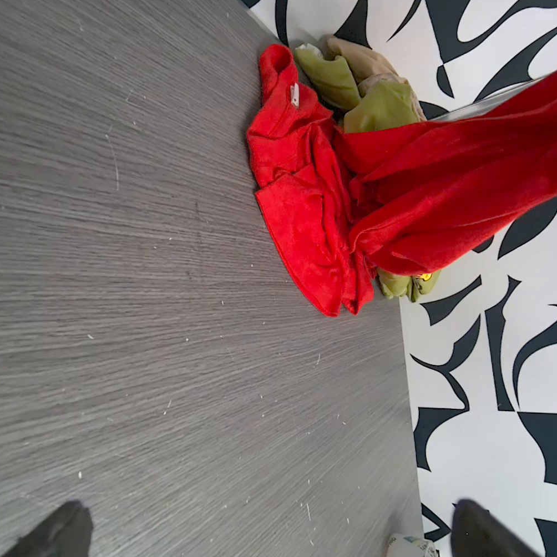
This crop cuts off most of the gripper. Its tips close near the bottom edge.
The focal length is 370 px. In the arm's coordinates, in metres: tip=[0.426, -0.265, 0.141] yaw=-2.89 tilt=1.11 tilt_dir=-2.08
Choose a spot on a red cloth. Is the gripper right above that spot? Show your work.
Red cloth: at (445, 181)
Where the gripper would land: (30, 479)
Gap right in the picture ≈ 0.223 m
Gap up in the picture ≈ 0.196 m
Picture right, in the arm's axes = (cos(yaw), sin(yaw)) = (cos(-2.89), sin(-2.89)) = (-0.969, -0.249)
Picture up, in the arm's axes = (-sin(yaw), cos(yaw)) = (0.249, -0.969)
Move = gap right × picture right + gap up × picture up = 0.223 × (-0.969, -0.249) + 0.196 × (0.249, -0.969) = (-0.167, -0.245) m
Goal = tip + move = (0.426, -0.265) + (-0.167, -0.245) = (0.259, -0.510) m
Length of the move = √((-0.167)² + (-0.245)²) = 0.297 m
Lined up (within 0.02 m)? 0.297 ≥ 0.02, so no
